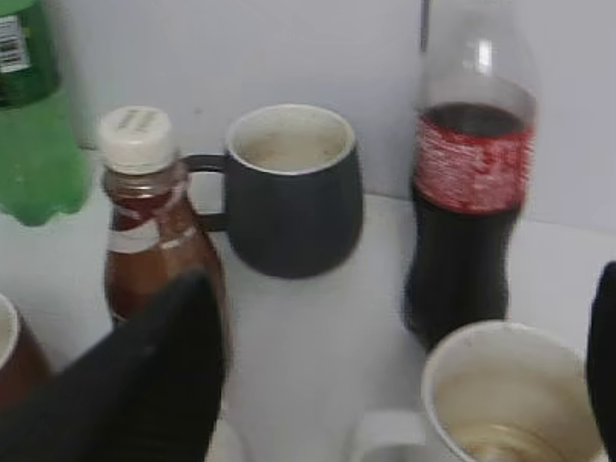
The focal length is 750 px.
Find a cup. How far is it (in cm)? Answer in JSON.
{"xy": [292, 214], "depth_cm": 43.0}
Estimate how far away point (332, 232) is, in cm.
45.1
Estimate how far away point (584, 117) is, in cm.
47.4
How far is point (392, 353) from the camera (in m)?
0.420
